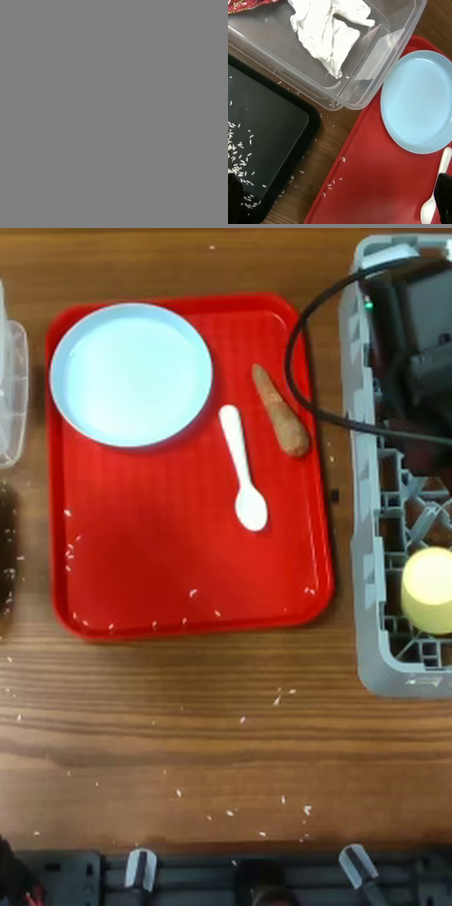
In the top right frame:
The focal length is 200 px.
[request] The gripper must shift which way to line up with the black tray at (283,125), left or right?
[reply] left
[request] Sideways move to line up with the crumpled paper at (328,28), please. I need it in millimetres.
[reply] 14 mm to the left
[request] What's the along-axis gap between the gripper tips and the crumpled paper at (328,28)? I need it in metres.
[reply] 0.242 m
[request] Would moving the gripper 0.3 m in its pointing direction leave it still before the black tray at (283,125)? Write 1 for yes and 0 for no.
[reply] 0
